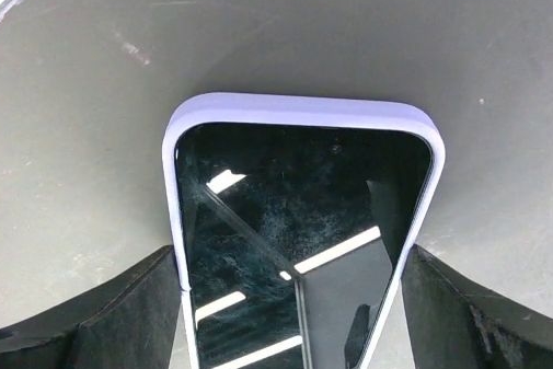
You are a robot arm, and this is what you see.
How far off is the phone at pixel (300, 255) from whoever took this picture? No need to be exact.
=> Its depth is about 0.14m.
